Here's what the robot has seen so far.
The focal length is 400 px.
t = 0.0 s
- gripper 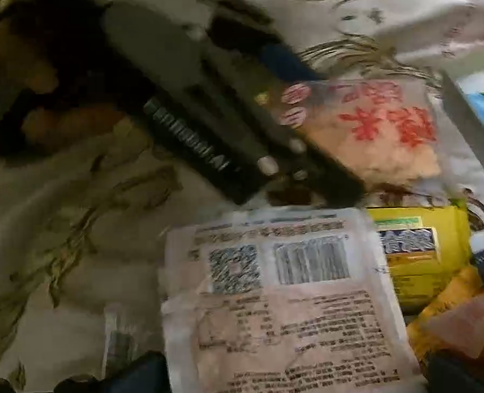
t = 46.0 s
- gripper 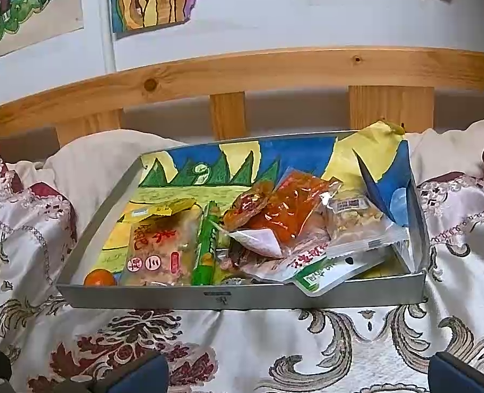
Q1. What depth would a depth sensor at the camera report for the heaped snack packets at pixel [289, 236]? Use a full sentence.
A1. Relative to the camera, the heaped snack packets at pixel [289, 236] sits at a depth of 351 millimeters.

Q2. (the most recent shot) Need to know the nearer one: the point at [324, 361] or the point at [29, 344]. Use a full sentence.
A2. Of the point at [324, 361] and the point at [29, 344], the one in front from the camera's view is the point at [324, 361].

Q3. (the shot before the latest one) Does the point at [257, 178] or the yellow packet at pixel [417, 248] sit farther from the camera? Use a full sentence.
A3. Ranking the point at [257, 178] and the yellow packet at pixel [417, 248] by depth, the farther comes out as the yellow packet at pixel [417, 248].

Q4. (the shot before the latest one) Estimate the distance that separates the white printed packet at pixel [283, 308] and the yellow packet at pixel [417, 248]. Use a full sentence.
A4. The distance separating the white printed packet at pixel [283, 308] and the yellow packet at pixel [417, 248] is roughly 67 millimeters.

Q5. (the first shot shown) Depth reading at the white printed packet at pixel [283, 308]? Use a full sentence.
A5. Looking through the camera, the white printed packet at pixel [283, 308] is about 154 millimeters away.

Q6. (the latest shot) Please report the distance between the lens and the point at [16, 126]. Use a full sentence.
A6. The depth of the point at [16, 126] is 601 millimeters.

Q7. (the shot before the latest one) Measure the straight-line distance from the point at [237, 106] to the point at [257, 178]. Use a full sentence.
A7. The real-world distance between the point at [237, 106] and the point at [257, 178] is approximately 28 millimeters.

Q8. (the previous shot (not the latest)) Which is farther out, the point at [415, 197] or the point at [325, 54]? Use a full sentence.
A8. Measured from the camera, the farther of the point at [415, 197] and the point at [325, 54] is the point at [325, 54].

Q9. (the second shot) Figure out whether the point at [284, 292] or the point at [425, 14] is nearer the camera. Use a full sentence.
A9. Of the point at [425, 14] and the point at [284, 292], the lower depth value goes to the point at [284, 292].

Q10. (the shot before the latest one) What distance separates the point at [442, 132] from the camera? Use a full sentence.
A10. The distance from the camera to the point at [442, 132] is 221 millimeters.

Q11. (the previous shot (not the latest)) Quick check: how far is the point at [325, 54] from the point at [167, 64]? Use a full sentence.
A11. The point at [325, 54] and the point at [167, 64] sit about 143 millimeters from each other.

